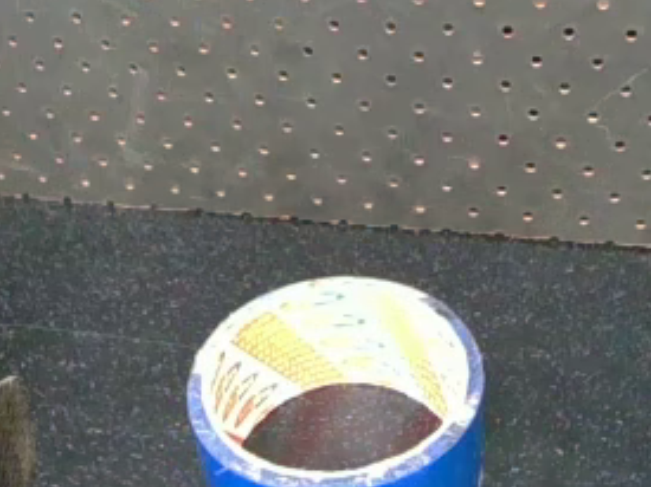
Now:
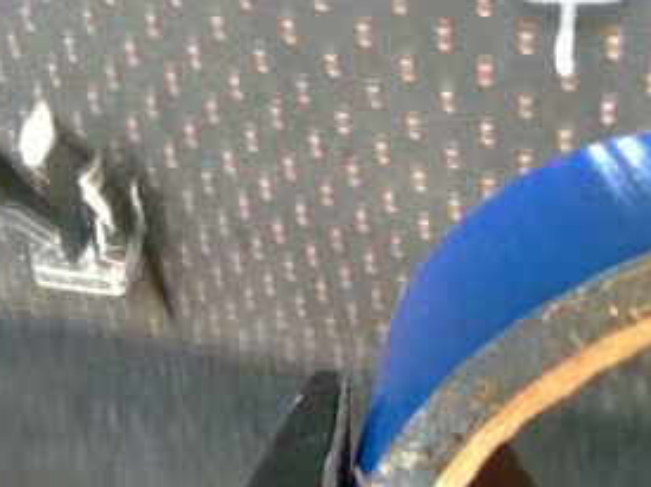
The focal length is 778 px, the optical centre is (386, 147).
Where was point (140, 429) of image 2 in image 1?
out of view
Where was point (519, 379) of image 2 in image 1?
moved
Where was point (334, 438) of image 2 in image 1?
on the gripper
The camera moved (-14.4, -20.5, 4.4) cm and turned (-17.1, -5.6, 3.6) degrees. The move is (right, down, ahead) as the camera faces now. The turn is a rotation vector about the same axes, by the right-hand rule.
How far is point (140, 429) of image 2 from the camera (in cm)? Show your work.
In image 1: out of view, so can't triangulate
Depth ≈ 39.1 cm
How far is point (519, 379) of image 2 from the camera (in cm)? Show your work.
In image 1: it moved, so can't triangulate
Depth ≈ 6.2 cm
